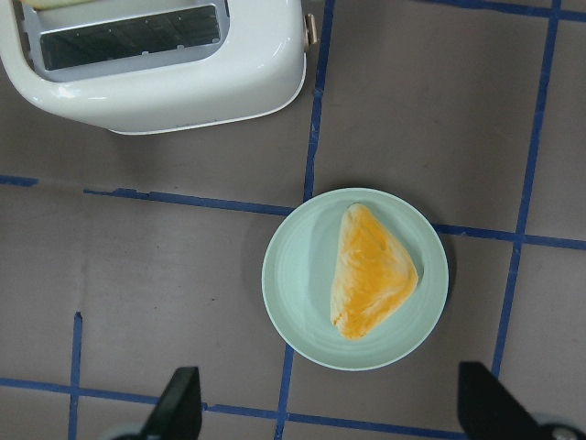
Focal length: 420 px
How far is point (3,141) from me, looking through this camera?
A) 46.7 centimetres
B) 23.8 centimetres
A
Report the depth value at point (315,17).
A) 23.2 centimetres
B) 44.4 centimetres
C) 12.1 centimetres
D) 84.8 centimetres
B
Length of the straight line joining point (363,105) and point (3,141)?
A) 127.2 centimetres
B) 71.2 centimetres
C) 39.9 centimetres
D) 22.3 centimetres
C
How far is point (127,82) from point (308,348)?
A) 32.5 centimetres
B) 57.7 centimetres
A
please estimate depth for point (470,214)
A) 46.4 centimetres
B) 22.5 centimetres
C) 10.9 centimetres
A
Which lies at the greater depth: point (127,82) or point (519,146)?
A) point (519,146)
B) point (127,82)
A
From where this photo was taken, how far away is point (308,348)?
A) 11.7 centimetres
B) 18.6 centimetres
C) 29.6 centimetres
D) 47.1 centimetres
D
